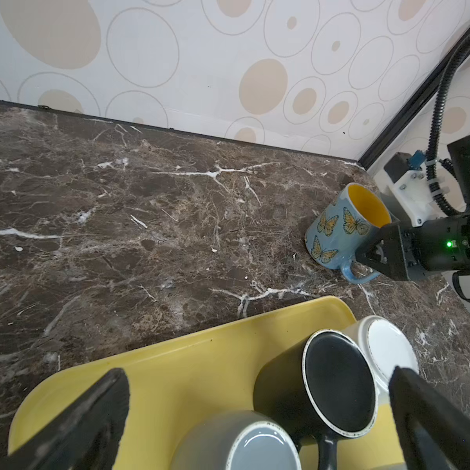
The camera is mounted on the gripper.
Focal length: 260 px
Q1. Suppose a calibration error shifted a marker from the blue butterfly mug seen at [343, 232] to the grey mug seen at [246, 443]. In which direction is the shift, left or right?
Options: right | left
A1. left

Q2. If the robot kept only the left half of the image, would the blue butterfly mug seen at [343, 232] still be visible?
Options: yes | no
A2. no

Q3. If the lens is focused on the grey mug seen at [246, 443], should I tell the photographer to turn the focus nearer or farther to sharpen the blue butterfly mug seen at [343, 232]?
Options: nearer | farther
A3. farther

